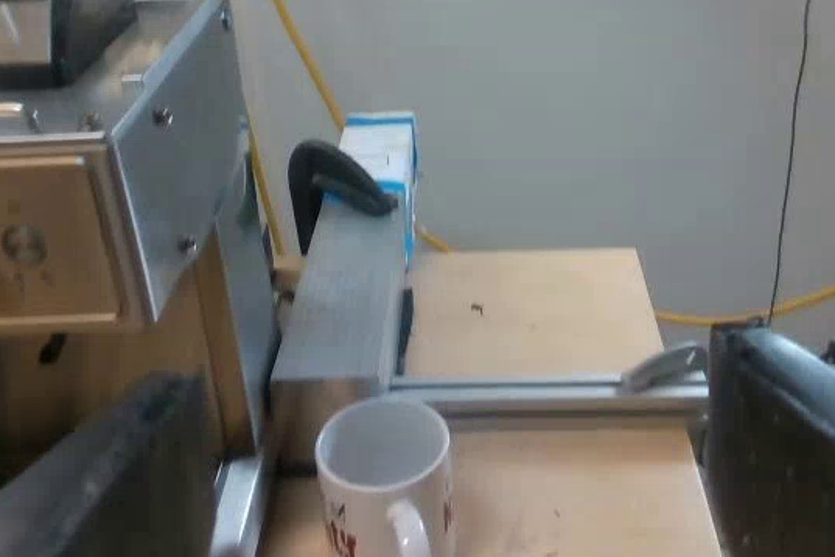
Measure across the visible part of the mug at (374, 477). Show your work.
True span ≈ 7.9 cm
Endpoints: (317, 480), (451, 474)
Span in the image = √((451 − 317)² + (480 − 474)²) = 134 px
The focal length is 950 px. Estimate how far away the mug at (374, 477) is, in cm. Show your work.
Distance from the camera = focal length × true span / span in the image = 950 × 7.9 / 134 = 56.0 cm
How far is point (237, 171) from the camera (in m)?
0.618
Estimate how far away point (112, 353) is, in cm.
59.6
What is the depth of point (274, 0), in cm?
120.3
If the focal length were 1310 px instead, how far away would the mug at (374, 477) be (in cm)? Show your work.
Distance from the camera = focal length × true span / span in the image = 1310 × 7.9 / 134 = 77.2 cm
